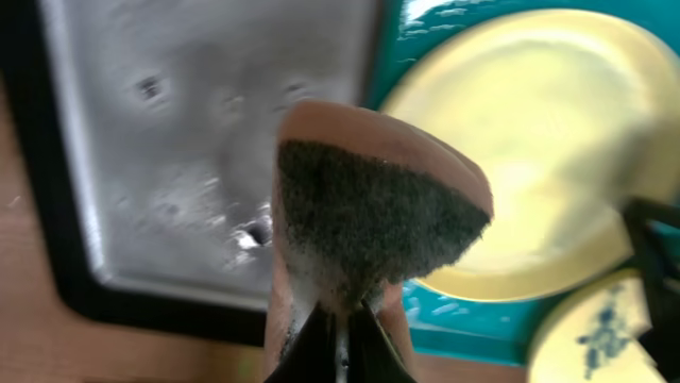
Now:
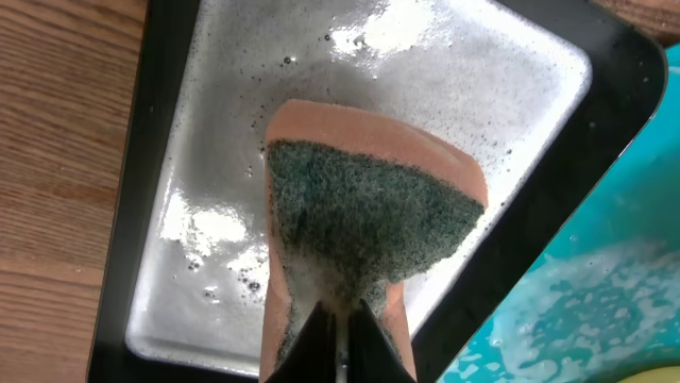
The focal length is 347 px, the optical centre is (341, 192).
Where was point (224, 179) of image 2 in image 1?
[115, 122]
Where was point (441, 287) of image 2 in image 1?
hidden
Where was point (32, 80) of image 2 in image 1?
out of view
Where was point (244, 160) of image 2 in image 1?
[123, 103]
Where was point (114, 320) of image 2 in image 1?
[67, 249]
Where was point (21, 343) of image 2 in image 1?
[38, 286]
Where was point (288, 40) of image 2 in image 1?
out of view
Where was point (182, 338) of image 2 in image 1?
[138, 270]
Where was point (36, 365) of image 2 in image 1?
[53, 305]
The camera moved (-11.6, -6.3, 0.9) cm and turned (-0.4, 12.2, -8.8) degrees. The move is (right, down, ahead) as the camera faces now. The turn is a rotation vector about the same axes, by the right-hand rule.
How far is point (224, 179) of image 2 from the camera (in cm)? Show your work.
In image 1: (115, 122)
Lens distortion: small
Without the rotation = (115, 122) rotated by (0.4, -12.2, 8.8) degrees = (8, 60)
Shift in x = 8 - 224 = -216 px
Pixels from centre = 8 - 341 = -333 px
Depth = (focal length · move right - pixels from centre · move ahead) / shift = (347 · (-11.6) - (-333) · 0.9) / (-216) = (-4025.2 - (-299.7)) / (-216) = -3725.5 / (-216) = 17.2 cm
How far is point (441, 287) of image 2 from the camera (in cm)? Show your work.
In image 1: hidden, so can't triangulate
Depth ≈ 21.5 cm
